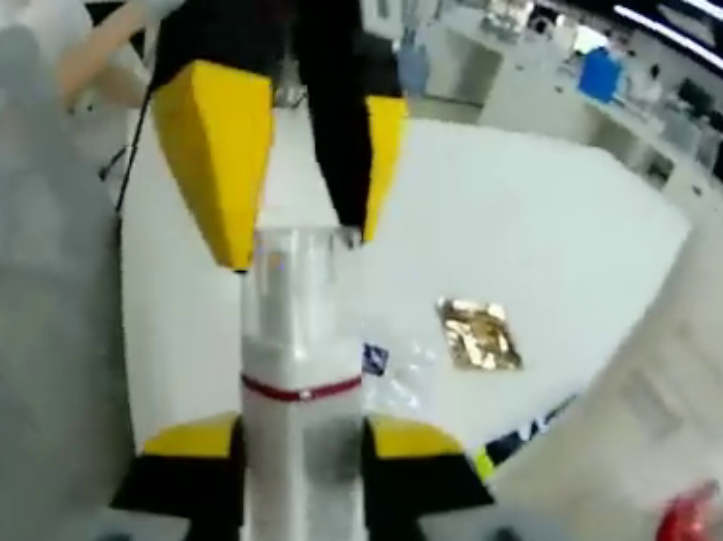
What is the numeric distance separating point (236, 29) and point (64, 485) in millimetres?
206

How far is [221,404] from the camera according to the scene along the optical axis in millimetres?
200

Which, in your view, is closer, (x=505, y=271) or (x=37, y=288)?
(x=37, y=288)

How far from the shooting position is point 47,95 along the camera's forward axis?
19.0 centimetres

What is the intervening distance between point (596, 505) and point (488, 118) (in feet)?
10.201

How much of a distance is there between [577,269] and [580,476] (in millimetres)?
366

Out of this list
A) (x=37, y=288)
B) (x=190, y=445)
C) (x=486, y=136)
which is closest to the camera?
(x=190, y=445)

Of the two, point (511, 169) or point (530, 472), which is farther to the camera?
point (511, 169)

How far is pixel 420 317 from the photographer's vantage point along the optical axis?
0.965 feet

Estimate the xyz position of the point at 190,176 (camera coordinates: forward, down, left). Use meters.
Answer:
(0.085, -0.021, 0.039)

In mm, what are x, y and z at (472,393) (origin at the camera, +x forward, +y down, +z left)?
(252, 81, -74)

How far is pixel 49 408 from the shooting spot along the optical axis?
15.6 centimetres

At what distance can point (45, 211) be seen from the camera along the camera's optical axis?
192 mm

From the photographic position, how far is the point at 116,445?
0.165m

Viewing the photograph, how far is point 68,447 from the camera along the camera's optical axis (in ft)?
0.492

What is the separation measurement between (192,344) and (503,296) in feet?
0.827

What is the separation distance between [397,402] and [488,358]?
0.280ft

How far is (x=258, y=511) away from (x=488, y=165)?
1.838 feet

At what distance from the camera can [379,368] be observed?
248mm

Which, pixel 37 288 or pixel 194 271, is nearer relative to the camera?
pixel 37 288

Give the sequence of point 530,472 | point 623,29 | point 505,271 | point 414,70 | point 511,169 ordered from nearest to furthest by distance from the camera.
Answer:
1. point 530,472
2. point 505,271
3. point 511,169
4. point 414,70
5. point 623,29

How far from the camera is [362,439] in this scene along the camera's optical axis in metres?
0.112

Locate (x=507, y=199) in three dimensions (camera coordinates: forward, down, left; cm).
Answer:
(49.4, -8.7, -19.0)
